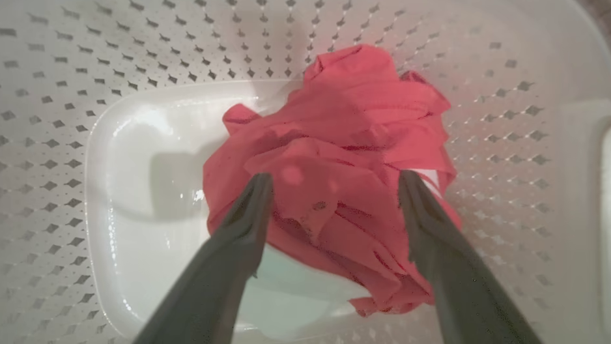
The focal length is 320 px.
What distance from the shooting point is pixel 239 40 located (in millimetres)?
164

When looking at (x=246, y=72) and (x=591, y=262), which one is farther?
(x=246, y=72)

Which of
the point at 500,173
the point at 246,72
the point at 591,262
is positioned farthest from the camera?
the point at 246,72

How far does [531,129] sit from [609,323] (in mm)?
87

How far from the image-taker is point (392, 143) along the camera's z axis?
7.18 inches

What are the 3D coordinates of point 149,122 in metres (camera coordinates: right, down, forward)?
(-0.113, -0.037, 0.245)

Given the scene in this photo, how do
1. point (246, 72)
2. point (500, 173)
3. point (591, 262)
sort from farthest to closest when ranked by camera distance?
point (246, 72) → point (500, 173) → point (591, 262)

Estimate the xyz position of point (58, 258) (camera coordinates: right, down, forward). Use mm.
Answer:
(-154, 54, 220)

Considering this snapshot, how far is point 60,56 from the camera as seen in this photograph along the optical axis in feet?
0.514

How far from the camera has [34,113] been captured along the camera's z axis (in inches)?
7.10

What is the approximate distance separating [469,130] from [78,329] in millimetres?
277

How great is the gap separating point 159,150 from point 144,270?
8.9cm

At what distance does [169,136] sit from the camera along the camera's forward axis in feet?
0.823

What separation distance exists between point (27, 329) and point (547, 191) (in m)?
0.282

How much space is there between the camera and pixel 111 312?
9.92 inches

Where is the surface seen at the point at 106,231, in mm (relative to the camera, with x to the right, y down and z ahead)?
(-143, 42, 251)

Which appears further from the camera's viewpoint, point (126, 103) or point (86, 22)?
point (126, 103)

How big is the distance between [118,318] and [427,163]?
0.243m

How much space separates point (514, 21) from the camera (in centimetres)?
11.6

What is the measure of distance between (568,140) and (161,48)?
0.198 meters

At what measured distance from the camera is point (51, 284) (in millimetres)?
213

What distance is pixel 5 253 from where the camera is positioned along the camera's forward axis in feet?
0.600

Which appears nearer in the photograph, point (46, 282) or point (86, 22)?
point (86, 22)
